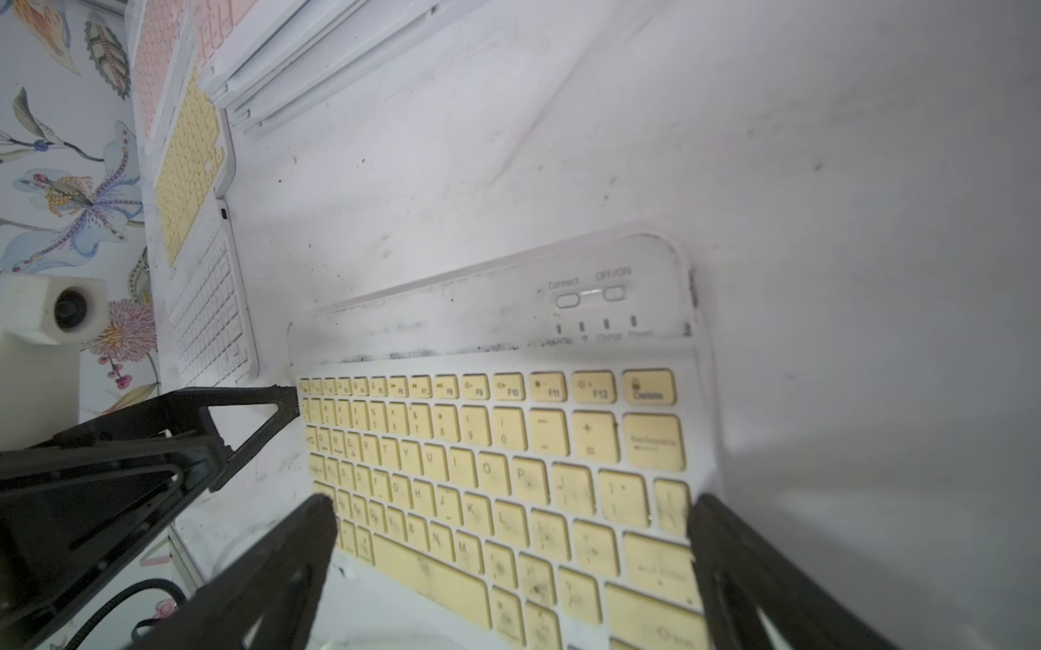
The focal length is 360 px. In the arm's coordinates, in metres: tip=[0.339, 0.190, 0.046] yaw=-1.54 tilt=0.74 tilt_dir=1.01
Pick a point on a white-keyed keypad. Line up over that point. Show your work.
White-keyed keypad: at (211, 322)
Going straight down, the gripper lands at: (566, 472)
Offset right in the image ≈ -0.391 m
Offset up in the image ≈ 0.019 m
Image right, in the arm's axes = (cos(yaw), sin(yaw)) = (cos(-1.54), sin(-1.54)) = (0.031, -1.000)
Image up, in the arm's axes = (-sin(yaw), cos(yaw)) = (1.000, 0.031)
Move = offset right * image right + offset up * image up = -0.391 * (0.031, -1.000) + 0.019 * (1.000, 0.031) = (0.007, 0.392) m
Goal = tip + move = (0.339, 0.190) + (0.007, 0.392) = (0.346, 0.582) m
Length of the move = sqrt(0.007^2 + 0.392^2) = 0.392 m
Lined up before the move (within 0.02 m)? 0.392 >= 0.02, so no
